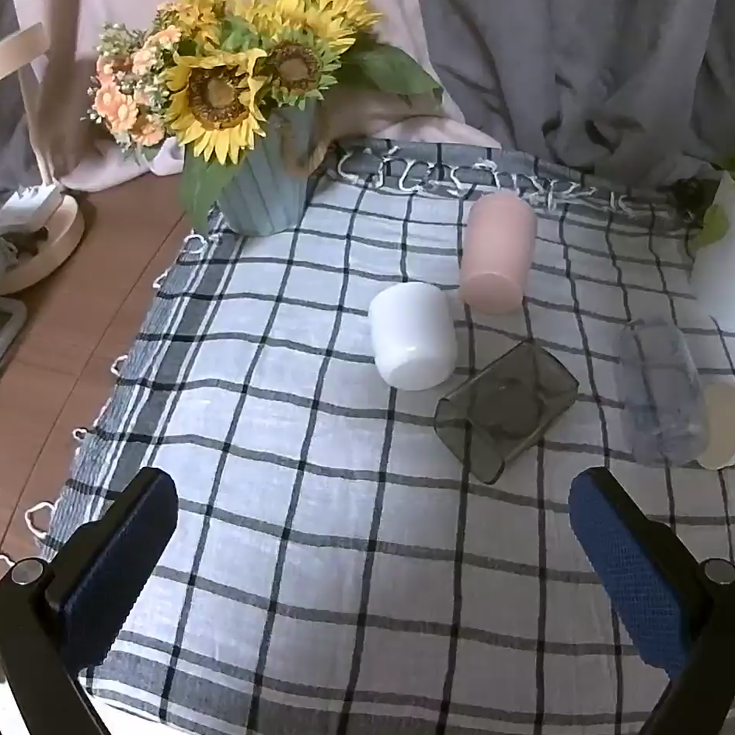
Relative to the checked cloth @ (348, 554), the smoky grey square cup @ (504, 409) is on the right in the image.
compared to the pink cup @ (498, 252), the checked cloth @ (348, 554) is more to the left in this shot.
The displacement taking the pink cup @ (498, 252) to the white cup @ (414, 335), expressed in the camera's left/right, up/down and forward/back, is 81 millimetres to the left, 73 millimetres down and 61 millimetres back.
